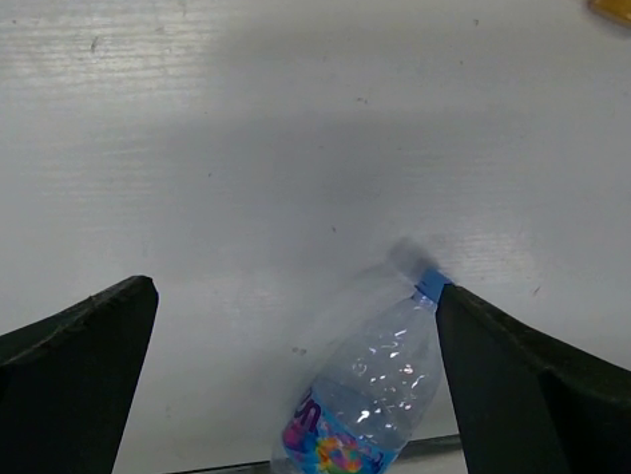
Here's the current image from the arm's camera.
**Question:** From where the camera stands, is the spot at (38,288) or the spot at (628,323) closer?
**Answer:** The spot at (38,288)

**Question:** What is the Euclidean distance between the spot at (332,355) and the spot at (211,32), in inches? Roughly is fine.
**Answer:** About 8 inches

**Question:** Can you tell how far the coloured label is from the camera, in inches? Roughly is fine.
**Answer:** About 11 inches

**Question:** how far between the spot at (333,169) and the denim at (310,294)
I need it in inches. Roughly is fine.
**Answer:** Denim not visible

